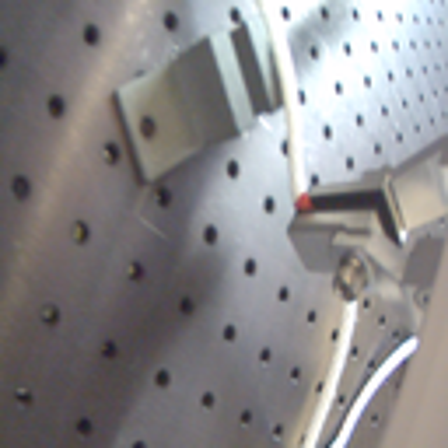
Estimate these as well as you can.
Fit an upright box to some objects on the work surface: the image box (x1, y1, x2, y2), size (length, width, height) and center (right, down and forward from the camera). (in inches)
1. gray metal bracket: [116, 18, 280, 182]; [2.1, 1.1, 1.1]; [-0.3, -1.4, 5.2] in

